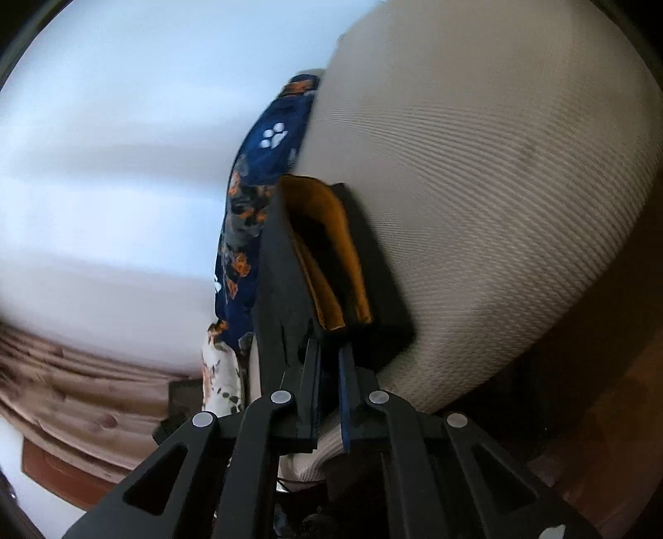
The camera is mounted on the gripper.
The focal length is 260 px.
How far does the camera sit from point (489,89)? 8.0 cm.
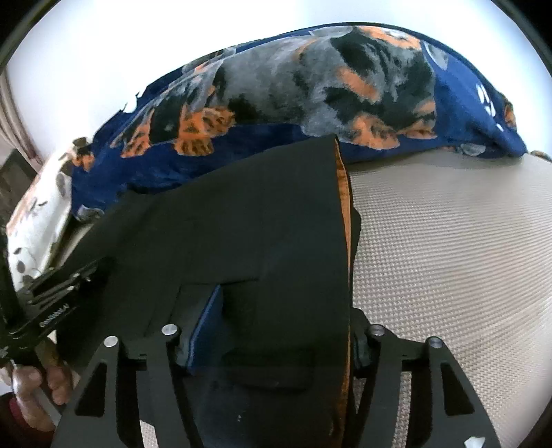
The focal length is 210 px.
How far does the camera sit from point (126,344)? 6.1 cm.
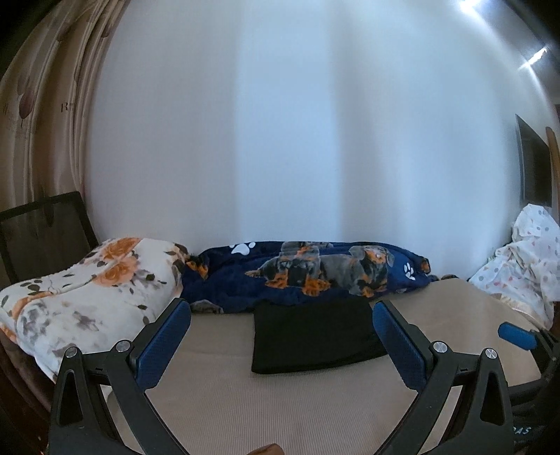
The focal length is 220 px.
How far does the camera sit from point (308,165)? 68.4 cm.
